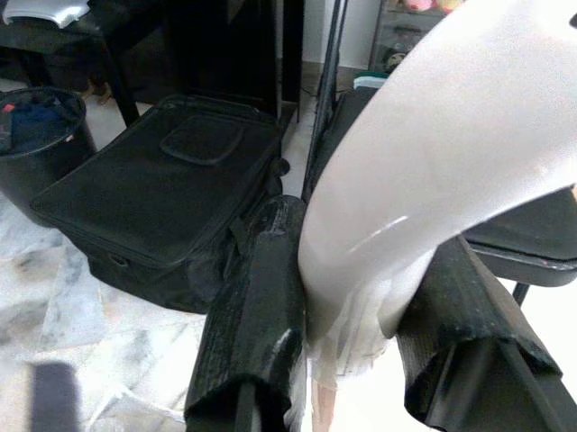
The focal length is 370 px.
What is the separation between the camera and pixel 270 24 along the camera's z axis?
0.90 metres

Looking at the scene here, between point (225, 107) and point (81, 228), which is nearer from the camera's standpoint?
point (81, 228)

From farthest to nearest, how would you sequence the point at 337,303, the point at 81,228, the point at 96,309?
the point at 96,309 → the point at 81,228 → the point at 337,303

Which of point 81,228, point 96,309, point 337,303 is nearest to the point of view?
point 337,303

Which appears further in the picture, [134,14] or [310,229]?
[134,14]

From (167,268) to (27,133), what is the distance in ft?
1.73

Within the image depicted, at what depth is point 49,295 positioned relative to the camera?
0.89m

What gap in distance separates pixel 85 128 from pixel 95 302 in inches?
17.24

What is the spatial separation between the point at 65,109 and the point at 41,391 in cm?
65.8

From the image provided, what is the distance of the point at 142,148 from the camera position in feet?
2.89

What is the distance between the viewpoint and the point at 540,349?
6.1 cm

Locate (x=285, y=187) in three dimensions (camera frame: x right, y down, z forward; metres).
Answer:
(-0.010, -0.069, 1.151)

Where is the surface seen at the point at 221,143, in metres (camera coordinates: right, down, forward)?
(-0.165, -0.162, 0.898)

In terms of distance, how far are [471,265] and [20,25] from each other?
103.9 cm

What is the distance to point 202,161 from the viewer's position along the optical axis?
0.85 meters

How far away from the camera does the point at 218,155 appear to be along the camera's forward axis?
2.854ft

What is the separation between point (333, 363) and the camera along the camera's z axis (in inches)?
3.12

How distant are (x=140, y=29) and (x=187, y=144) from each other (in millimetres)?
305

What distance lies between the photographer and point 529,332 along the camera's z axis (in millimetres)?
60

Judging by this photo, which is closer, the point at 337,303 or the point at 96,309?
the point at 337,303

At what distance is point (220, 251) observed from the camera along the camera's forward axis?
759 millimetres

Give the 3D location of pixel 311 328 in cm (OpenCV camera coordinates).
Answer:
(0.4, 2.3, 7.1)

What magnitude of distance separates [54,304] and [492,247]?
938 mm
